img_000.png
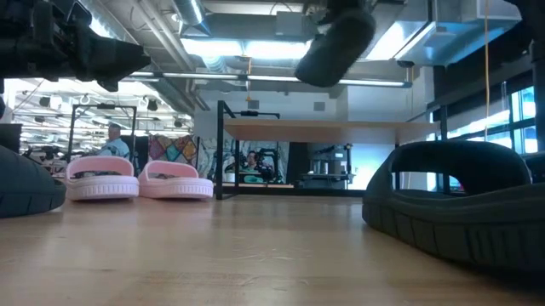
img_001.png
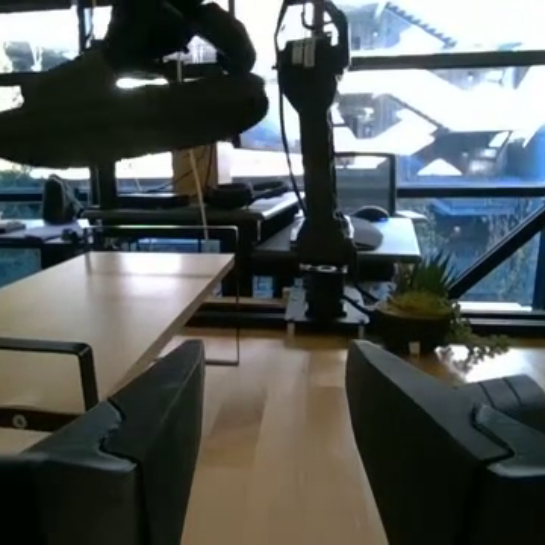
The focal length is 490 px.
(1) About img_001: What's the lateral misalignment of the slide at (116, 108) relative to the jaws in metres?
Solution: 0.099 meters left
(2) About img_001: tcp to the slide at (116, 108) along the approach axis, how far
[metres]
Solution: 0.292 meters
